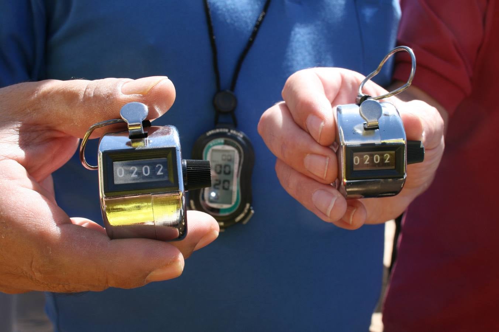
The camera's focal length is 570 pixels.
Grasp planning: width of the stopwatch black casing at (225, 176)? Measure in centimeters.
3.9 centimeters
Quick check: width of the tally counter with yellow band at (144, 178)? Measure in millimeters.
49 millimeters
